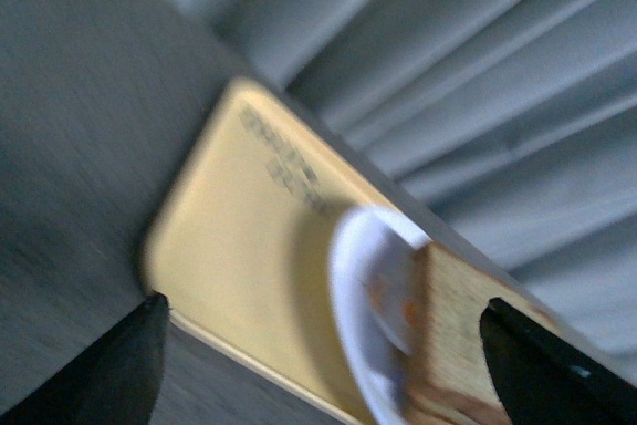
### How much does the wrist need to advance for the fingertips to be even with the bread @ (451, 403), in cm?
10.0cm or so.

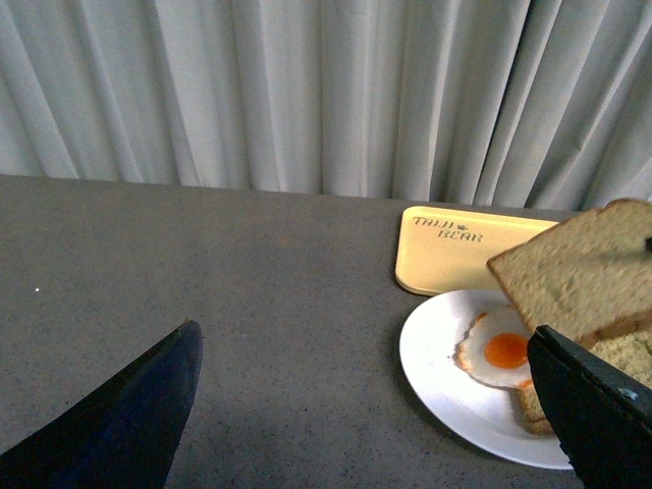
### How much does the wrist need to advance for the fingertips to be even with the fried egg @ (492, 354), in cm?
20.9cm or so.

